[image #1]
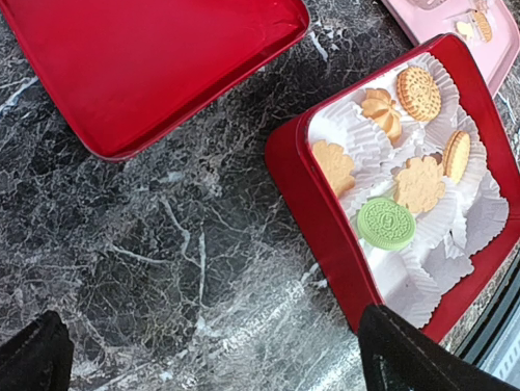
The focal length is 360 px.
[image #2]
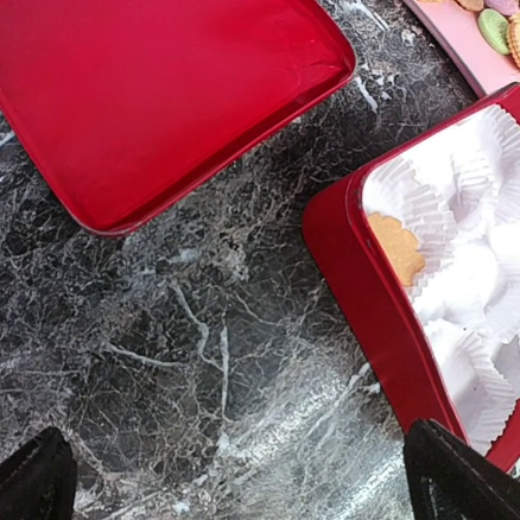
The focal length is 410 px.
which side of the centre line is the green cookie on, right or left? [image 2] right
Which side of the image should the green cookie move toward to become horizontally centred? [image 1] left
